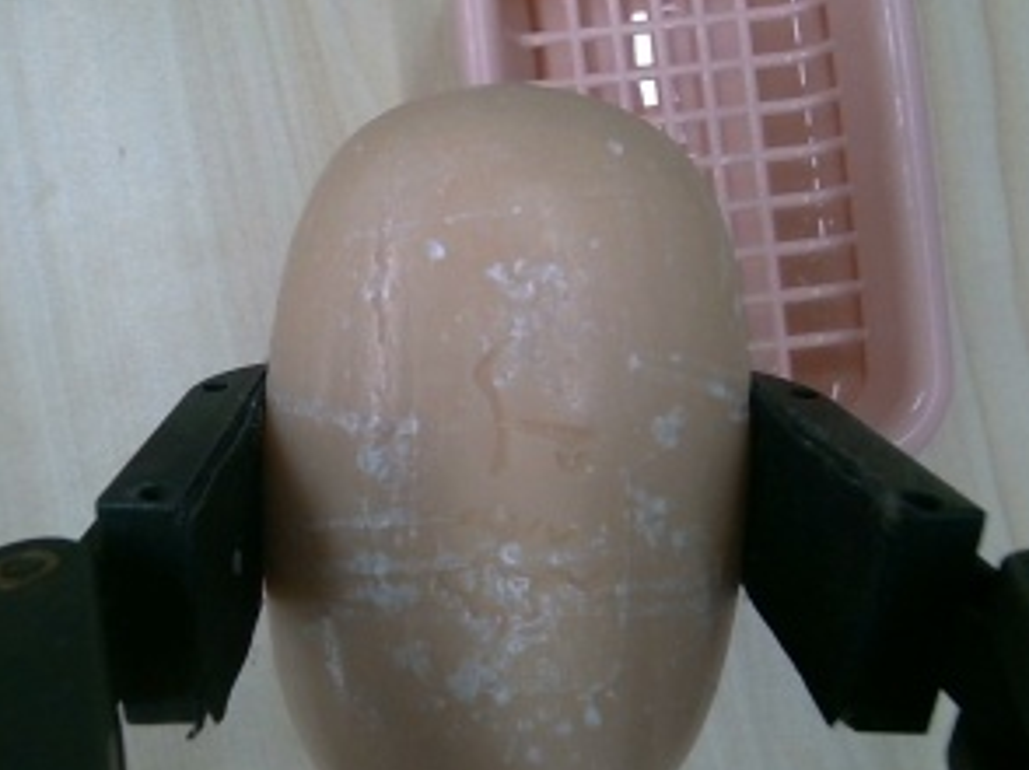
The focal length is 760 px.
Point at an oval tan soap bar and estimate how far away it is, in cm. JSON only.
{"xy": [509, 432], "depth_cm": 7.2}
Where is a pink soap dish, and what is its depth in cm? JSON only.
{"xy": [740, 36], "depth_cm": 15.6}
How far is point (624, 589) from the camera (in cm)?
7.3
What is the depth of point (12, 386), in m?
0.17
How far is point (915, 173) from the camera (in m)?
0.14
